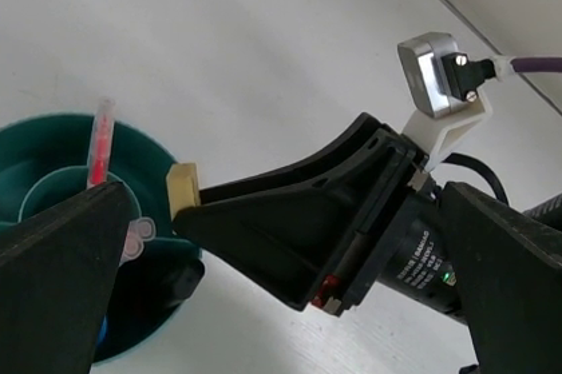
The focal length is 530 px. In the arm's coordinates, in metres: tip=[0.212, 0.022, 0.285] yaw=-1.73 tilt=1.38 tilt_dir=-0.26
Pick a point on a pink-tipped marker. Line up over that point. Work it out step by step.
Pink-tipped marker: pixel (103, 124)
Where the gripper would land: (149, 294)
Gap right in the image ≈ -0.043 m
Gap up in the image ≈ 0.074 m
Image right, in the arm's axes = (cos(yaw), sin(yaw)) = (cos(-1.73), sin(-1.73)) = (-0.159, -0.987)
Image up, in the arm's axes = (-sin(yaw), cos(yaw)) = (0.987, -0.159)
Move = gap right × image right + gap up × image up = -0.043 × (-0.159, -0.987) + 0.074 × (0.987, -0.159) = (0.080, 0.031) m
New position = tip + move = (0.212, 0.022) + (0.080, 0.031) = (0.292, 0.053) m
Distance to move = √(0.080² + 0.031²) = 0.086 m
Lined up already (within 0.02 m)? 0.086 ≥ 0.02, so no
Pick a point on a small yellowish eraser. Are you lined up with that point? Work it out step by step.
Small yellowish eraser: pixel (183, 187)
Where the gripper would land: (149, 294)
Gap right in the image ≈ 0.001 m
Gap up in the image ≈ 0.046 m
Image right, in the arm's axes = (cos(yaw), sin(yaw)) = (cos(-1.73), sin(-1.73)) = (-0.159, -0.987)
Image up, in the arm's axes = (-sin(yaw), cos(yaw)) = (0.987, -0.159)
Move = gap right × image right + gap up × image up = 0.001 × (-0.159, -0.987) + 0.046 × (0.987, -0.159) = (0.045, -0.008) m
New position = tip + move = (0.212, 0.022) + (0.045, -0.008) = (0.257, 0.014) m
Distance to move = √(0.045² + (-0.008)²) = 0.046 m
Lined up (within 0.02 m)? 0.046 ≥ 0.02, so no
